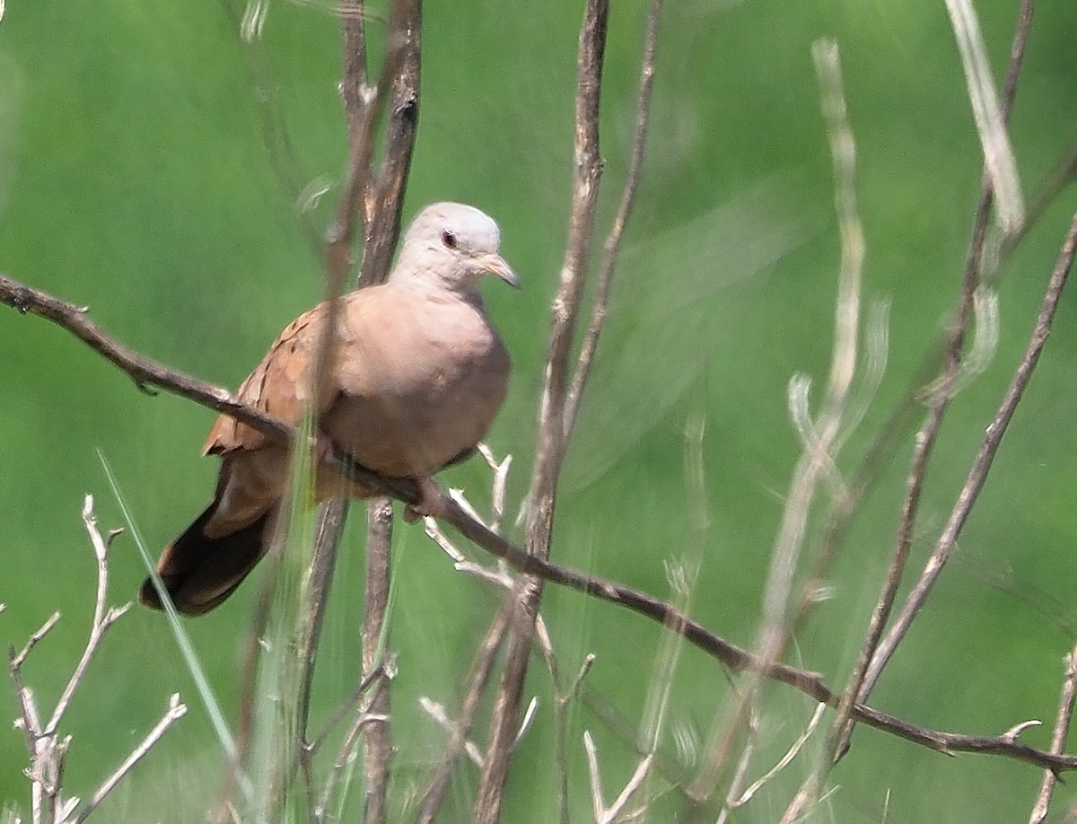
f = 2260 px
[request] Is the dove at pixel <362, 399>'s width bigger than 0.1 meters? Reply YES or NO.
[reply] NO
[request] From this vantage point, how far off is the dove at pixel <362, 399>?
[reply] 606 millimeters
